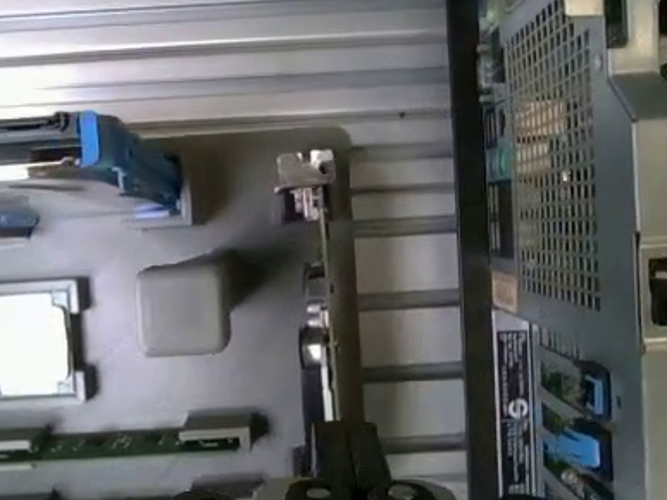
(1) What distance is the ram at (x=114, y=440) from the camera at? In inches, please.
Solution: Roughly 13.6 in
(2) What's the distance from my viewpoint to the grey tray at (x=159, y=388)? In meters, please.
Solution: Roughly 0.352 m
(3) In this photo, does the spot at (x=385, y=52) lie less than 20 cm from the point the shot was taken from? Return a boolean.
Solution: False
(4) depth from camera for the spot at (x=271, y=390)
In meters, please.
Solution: Roughly 0.355 m
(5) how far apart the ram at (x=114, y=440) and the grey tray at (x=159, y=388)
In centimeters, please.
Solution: Roughly 3.5 cm
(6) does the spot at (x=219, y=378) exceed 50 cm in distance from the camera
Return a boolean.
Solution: False
